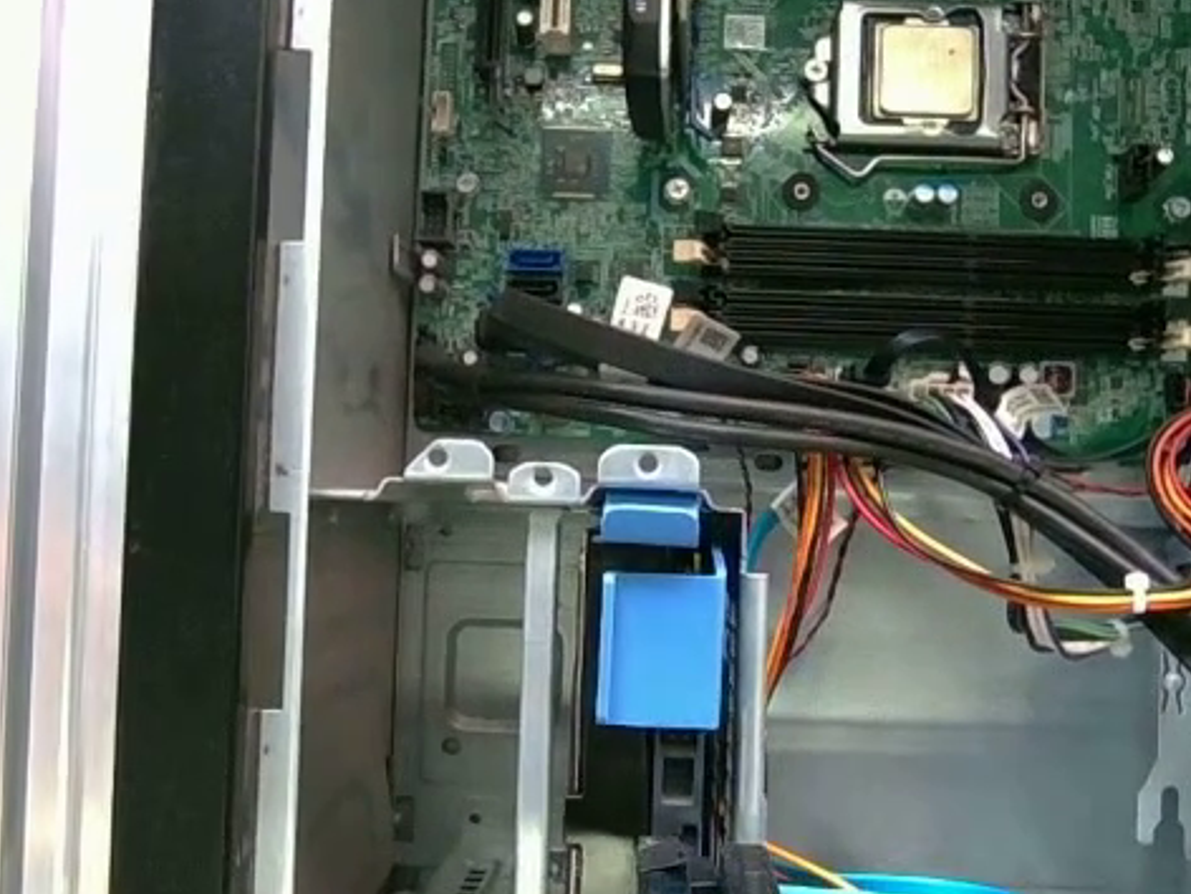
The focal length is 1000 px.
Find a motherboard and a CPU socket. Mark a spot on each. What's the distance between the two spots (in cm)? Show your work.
Motherboard: at (765, 117), depth: about 31.4 cm
CPU socket: at (917, 79), depth: about 30.9 cm
Offset in the image plane: about 4.8 cm
Depth offset = 31.4 - 30.9 = 0.5 cm
Distance = sqrt(offset in the image plane^2 + depth offset^2) = sqrt(4.8^2 + 0.5^2) = 4.8 cm
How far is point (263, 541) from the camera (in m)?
0.159
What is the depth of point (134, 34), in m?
0.334
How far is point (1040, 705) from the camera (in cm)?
32.4
